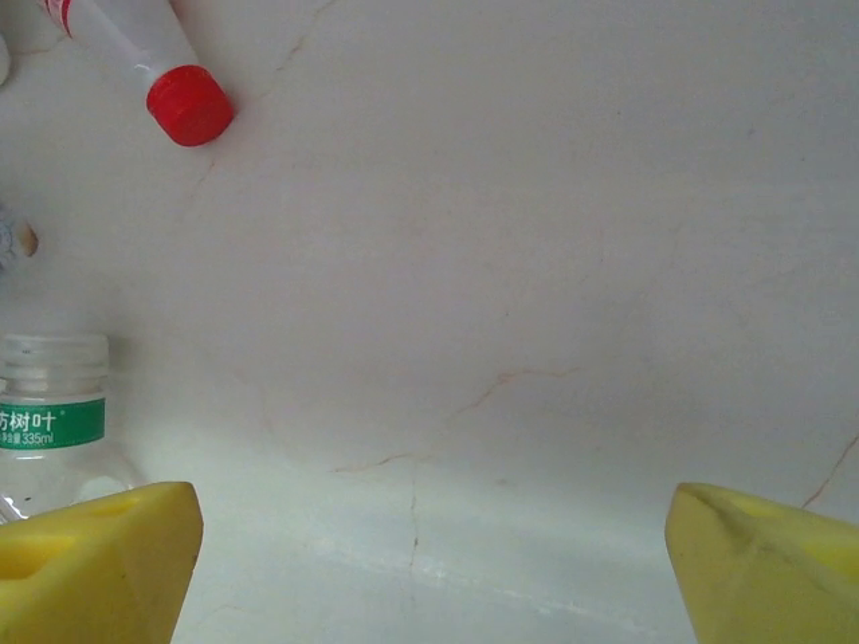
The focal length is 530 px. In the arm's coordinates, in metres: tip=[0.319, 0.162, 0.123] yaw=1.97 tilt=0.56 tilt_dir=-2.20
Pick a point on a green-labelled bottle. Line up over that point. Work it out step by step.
Green-labelled bottle: at (47, 430)
Going straight down, the gripper lands at: (522, 416)
Error right in the picture ≈ -0.190 m
Error up in the picture ≈ -0.011 m
Picture right, in the arm's axes = (cos(yaw), sin(yaw)) = (cos(1.97), sin(1.97)) = (-0.389, 0.921)
Picture up, in the arm's axes = (-sin(yaw), cos(yaw)) = (-0.921, -0.389)
Move = error right × picture right + error up × picture up = -0.190 × (-0.389, 0.921) + (-0.011) × (-0.921, -0.389) = (0.084, -0.171) m
Target = tip + move = (0.319, 0.162) + (0.084, -0.171) = (0.403, -0.009) m
Distance to move = √(0.084² + (-0.171)²) = 0.191 m
Already lined up (within 0.02 m)? 0.191 ≥ 0.02, so no
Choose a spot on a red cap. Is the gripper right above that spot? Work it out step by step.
Red cap: at (189, 106)
Going straight down, the gripper lands at: (522, 416)
Error right in the picture ≈ -0.132 m
Error up in the picture ≈ 0.122 m
Picture right, in the arm's axes = (cos(yaw), sin(yaw)) = (cos(1.97), sin(1.97)) = (-0.389, 0.921)
Picture up, in the arm's axes = (-sin(yaw), cos(yaw)) = (-0.921, -0.389)
Move = error right × picture right + error up × picture up = -0.132 × (-0.389, 0.921) + 0.122 × (-0.921, -0.389) = (-0.061, -0.169) m
Target = tip + move = (0.319, 0.162) + (-0.061, -0.169) = (0.258, -0.007) m
Distance to move = √((-0.061)² + (-0.169)²) = 0.180 m
Lined up (within 0.02 m)? 0.180 ≥ 0.02, so no
